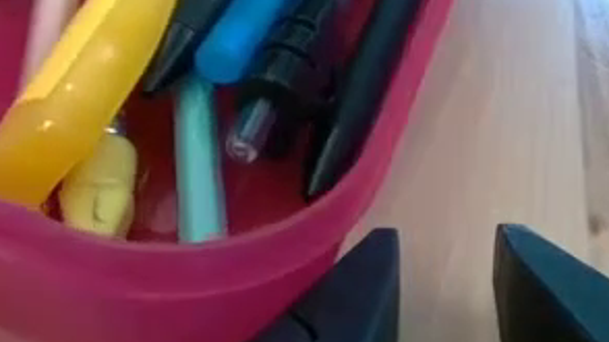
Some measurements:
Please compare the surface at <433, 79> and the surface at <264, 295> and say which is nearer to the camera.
the surface at <264, 295>
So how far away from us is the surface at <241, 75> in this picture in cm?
11.4 cm
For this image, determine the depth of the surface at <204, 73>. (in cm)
11.4 cm
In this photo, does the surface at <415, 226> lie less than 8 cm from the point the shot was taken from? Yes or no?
no
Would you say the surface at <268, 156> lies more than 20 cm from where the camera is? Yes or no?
no
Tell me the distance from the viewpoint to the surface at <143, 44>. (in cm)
10.9 cm
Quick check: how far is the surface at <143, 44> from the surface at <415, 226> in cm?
5.7 cm
